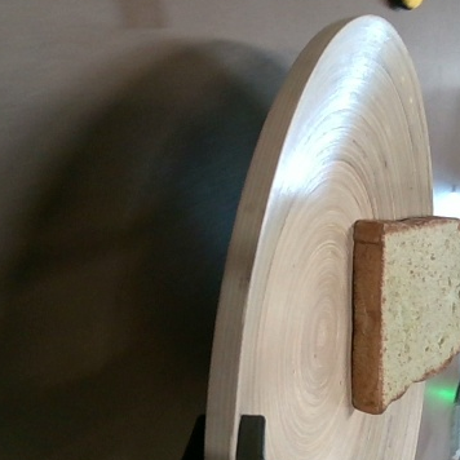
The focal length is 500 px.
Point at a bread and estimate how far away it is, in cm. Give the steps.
Pixel: (411, 303)
Edge pixels: (414, 217), (414, 383)
Size in pixels = 383 - 217 = 166 px
Actual size ≈ 10.1 cm
Depth = focal length × actual size / size in pixels = 500 × 10.1 / 166 = 30.4 cm
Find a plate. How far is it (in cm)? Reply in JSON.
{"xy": [322, 264], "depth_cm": 24.1}
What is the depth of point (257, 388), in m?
0.19
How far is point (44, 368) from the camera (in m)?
0.15
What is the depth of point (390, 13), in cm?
40.3
